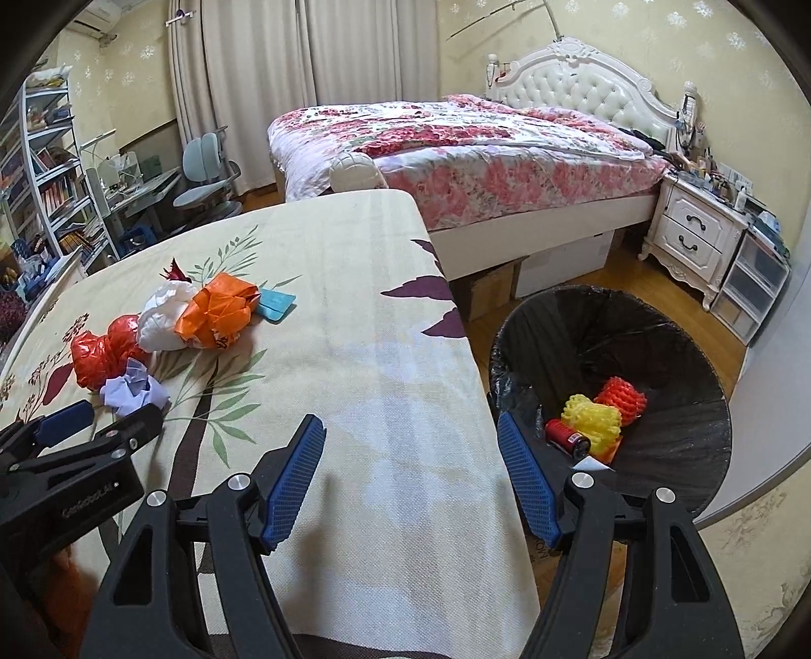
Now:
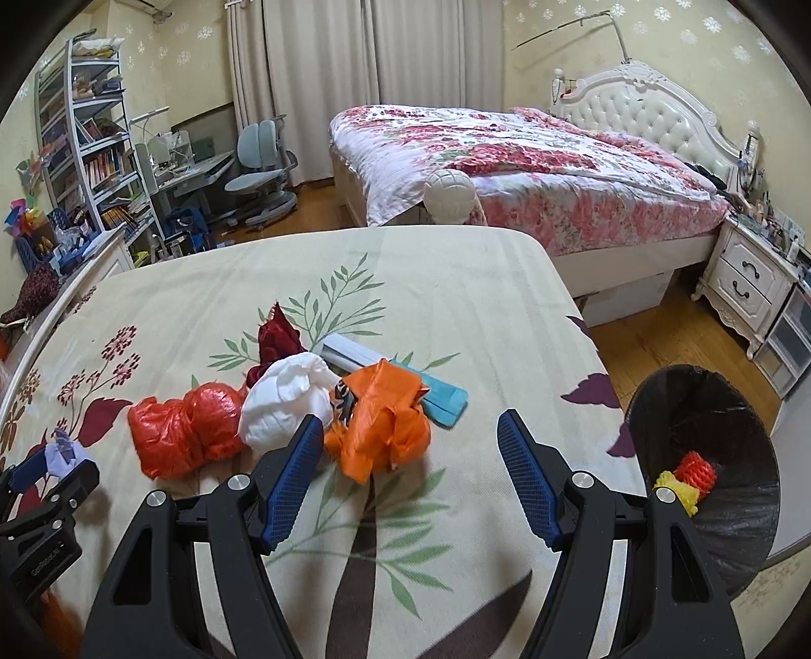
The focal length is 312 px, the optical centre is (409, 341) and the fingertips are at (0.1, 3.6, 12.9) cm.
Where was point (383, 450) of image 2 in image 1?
[205, 322]
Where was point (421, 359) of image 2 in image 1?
[272, 284]
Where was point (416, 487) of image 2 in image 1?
[244, 364]
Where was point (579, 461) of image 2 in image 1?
[388, 340]
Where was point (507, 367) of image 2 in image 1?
[338, 280]
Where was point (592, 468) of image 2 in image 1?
[403, 346]
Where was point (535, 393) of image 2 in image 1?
[357, 294]
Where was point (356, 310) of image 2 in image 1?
[236, 262]
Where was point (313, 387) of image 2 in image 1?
[183, 302]
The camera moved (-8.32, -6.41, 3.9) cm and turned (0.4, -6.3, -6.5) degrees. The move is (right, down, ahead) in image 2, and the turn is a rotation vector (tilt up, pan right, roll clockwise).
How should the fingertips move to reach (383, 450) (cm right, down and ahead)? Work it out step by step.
Match in image 1: (205, 322)
Lens distortion: too large to triangulate
Depth ≈ 11.4 cm
Right of the camera ≈ -1.0 cm
Down from the camera ≈ 4.2 cm
From the fingertips = (right, down, depth) − fingertips = (-1.0, 4.2, 11.4) − (0.1, 3.6, 12.9) = (-1.1, 0.6, -1.5) cm
Between the fingers? yes
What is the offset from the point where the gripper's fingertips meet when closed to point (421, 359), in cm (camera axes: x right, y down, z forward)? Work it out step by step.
Match in image 1: (272, 284)
Lens distortion: too large to triangulate
Depth ≈ 19.3 cm
Right of the camera = (x − centre x) × depth / focal length = (421 − 409) × 19.3 / 312 = 0.7 cm
Down from the camera = (y − centre y) × depth / focal length = (359 − 341) × 19.3 / 312 = 1.1 cm
From the fingertips = (right, down, depth) − fingertips = (0.7, 1.1, 19.3) − (0.1, 3.6, 12.9) = (0.6, -2.5, 6.4) cm
Between the fingers? no
